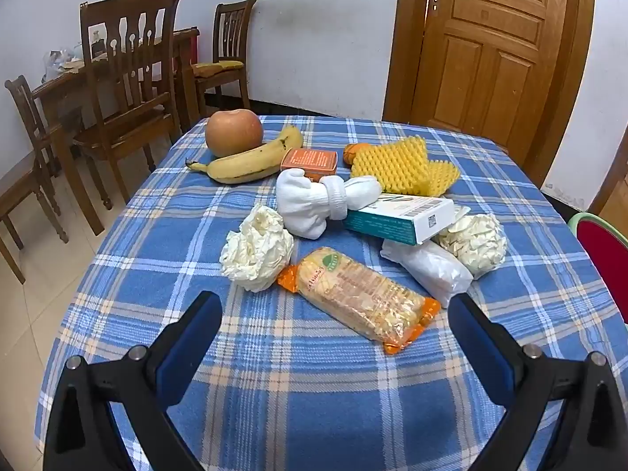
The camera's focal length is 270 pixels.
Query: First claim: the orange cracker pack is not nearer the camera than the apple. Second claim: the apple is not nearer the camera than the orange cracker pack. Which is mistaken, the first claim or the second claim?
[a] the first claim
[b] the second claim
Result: a
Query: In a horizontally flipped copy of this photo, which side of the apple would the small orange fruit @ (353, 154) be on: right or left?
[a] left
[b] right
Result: a
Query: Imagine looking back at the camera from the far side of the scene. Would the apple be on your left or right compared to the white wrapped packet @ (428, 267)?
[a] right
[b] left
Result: a
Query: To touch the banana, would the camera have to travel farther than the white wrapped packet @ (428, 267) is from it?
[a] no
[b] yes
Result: b
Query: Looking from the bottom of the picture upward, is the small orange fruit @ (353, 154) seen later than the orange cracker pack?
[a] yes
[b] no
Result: a
